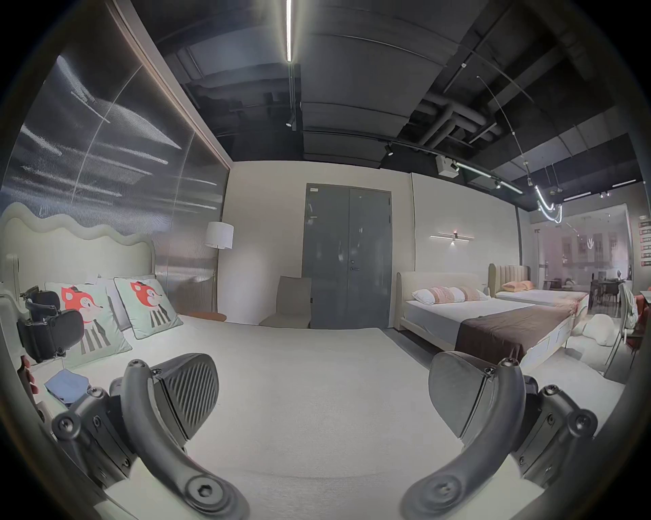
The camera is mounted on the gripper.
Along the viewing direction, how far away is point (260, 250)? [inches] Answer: About 112.0 inches.
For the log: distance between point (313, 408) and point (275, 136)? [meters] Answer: Just about 3.787 meters.
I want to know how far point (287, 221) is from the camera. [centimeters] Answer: Approximately 291.6 centimeters.
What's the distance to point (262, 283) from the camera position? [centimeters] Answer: Approximately 281.5 centimeters.
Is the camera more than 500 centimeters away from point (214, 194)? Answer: nope
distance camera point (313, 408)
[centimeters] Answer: Around 48.7 centimeters.
